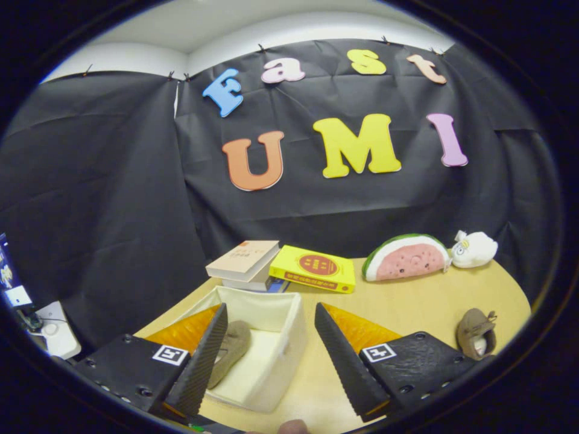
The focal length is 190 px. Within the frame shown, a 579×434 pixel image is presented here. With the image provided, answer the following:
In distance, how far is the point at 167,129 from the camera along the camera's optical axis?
2.796 feet

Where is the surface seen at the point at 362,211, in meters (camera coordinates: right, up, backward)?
(0.326, 0.027, -0.829)

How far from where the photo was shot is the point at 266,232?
0.980 metres

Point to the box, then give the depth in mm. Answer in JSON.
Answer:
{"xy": [294, 325], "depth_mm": 266}

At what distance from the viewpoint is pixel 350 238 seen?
0.869 meters

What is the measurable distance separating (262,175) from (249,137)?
246 millimetres

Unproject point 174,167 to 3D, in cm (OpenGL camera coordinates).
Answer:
(-64.6, 32.4, -92.5)

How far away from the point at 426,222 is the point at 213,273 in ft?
3.056

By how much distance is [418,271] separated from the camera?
500 mm

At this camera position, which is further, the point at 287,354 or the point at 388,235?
the point at 388,235

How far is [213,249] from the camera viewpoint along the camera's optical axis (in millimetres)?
1104

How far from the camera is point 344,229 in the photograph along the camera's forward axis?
0.870 metres

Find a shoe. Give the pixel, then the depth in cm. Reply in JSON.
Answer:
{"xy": [231, 349], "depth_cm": 29.2}

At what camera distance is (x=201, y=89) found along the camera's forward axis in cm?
86.2

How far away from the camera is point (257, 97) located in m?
0.834

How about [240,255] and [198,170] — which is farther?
[198,170]

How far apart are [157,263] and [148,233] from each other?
0.189m

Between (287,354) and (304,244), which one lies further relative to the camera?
(304,244)

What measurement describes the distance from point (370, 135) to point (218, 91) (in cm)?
89.1
